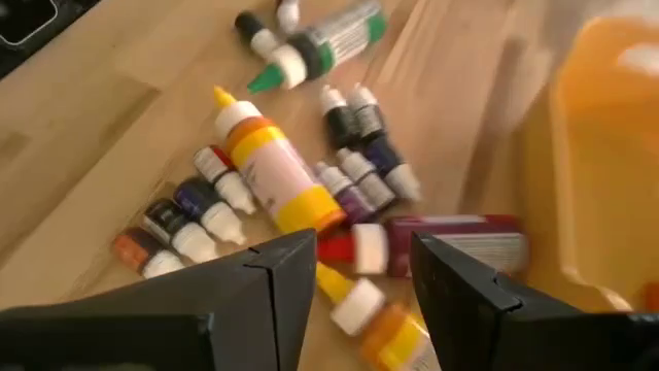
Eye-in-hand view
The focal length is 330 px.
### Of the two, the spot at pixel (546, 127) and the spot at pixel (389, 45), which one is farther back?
spot at pixel (389, 45)

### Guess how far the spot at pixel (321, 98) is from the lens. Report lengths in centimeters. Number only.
23.7

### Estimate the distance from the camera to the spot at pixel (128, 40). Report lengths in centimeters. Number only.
25.1

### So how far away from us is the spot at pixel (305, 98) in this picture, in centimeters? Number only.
24.9

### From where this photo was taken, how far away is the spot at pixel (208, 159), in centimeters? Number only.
19.7

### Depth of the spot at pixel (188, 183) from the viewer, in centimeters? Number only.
19.2

